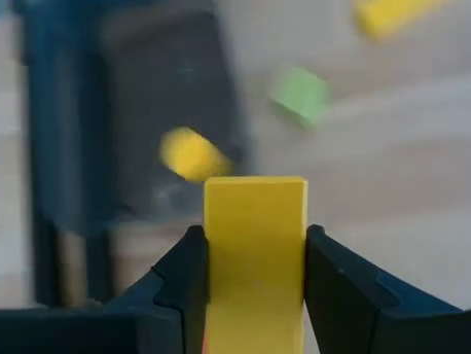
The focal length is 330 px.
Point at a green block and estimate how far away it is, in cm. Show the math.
Location: (301, 92)
Opposite edges: (290, 111), (315, 76)
Span in pixels = √((315 - 290)² + (111 - 76)²) = 43 px
Actual span ≈ 3.2 cm
Depth = focal length × actual span / span in pixels = 330 × 3.2 / 43 = 24.6 cm
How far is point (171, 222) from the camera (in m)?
0.280
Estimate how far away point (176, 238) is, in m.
0.277
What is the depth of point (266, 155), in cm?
26.9
